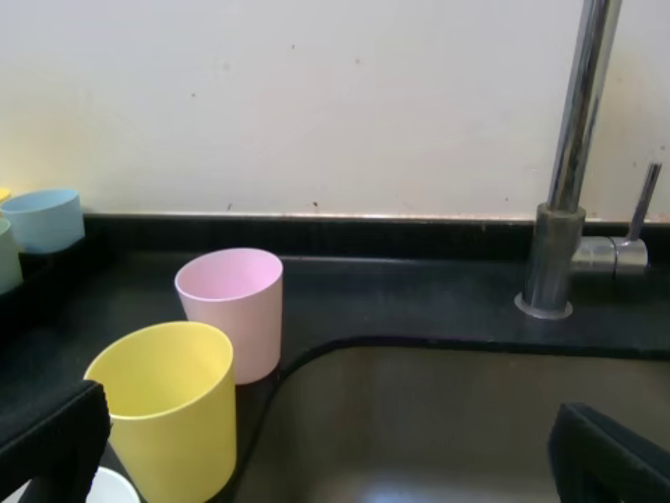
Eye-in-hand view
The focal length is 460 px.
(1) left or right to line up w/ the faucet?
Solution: Right.
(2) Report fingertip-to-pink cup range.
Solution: 27.0 centimeters.
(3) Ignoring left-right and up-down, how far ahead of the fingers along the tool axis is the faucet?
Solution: 26.8 centimeters.
